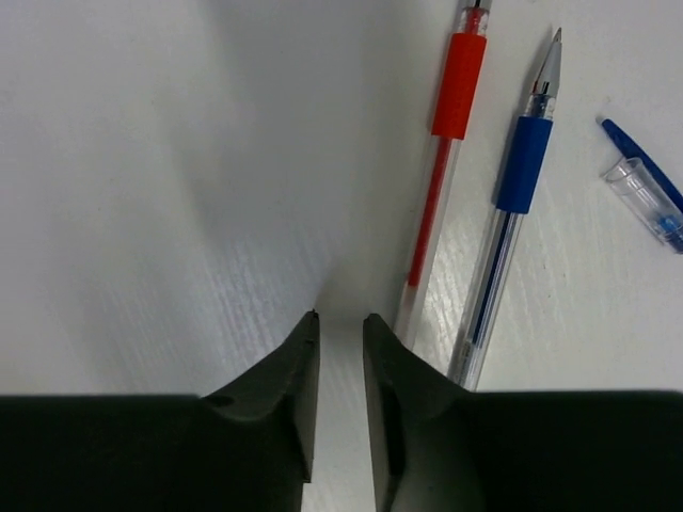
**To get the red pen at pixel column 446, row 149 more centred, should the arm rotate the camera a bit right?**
yes

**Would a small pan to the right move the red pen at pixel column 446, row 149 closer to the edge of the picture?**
no

